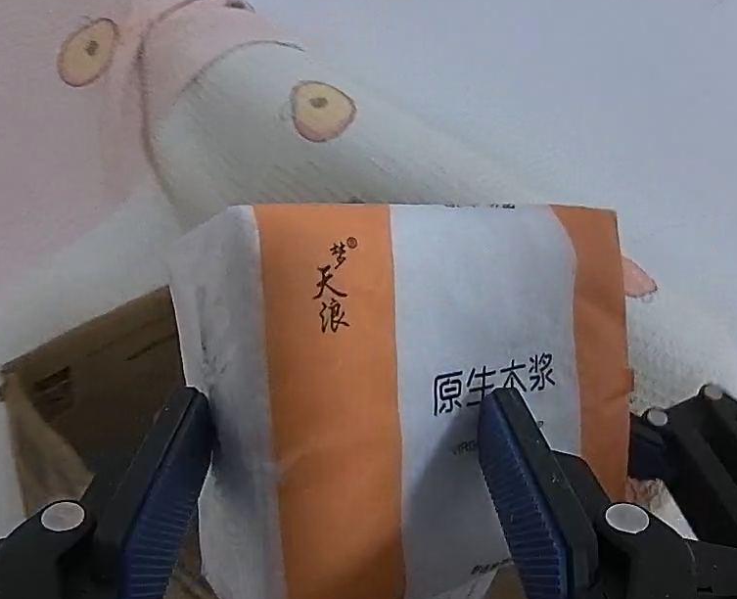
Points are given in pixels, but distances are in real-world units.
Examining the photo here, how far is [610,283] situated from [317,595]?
0.314 feet

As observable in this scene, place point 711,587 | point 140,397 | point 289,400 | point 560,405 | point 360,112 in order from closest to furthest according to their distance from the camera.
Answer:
point 711,587 < point 289,400 < point 560,405 < point 140,397 < point 360,112

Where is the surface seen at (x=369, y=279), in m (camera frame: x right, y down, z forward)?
(0.000, -0.004, 0.106)

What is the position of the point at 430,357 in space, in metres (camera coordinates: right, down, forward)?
(0.012, 0.011, 0.112)

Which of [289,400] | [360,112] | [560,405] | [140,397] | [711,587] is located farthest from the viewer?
[360,112]

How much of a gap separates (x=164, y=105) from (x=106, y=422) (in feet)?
1.018

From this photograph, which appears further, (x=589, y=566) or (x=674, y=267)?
(x=674, y=267)

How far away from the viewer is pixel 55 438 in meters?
0.213

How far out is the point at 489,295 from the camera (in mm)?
119

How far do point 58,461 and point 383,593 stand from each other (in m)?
0.159

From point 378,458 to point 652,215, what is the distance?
439mm

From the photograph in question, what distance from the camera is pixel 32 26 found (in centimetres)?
43.8

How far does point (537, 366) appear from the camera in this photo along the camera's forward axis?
12.6 cm

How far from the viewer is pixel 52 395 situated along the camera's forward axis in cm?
25.3

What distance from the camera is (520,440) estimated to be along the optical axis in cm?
10.0

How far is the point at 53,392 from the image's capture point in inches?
9.99

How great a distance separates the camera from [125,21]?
1.568 ft

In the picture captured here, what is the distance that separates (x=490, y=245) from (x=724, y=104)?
1.343 ft

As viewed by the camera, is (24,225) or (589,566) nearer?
(589,566)

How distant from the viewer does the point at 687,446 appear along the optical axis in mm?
147

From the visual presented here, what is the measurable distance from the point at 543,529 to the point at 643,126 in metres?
0.447

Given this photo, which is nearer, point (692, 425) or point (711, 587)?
point (711, 587)

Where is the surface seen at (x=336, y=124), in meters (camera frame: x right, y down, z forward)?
(-0.025, -0.133, 0.445)
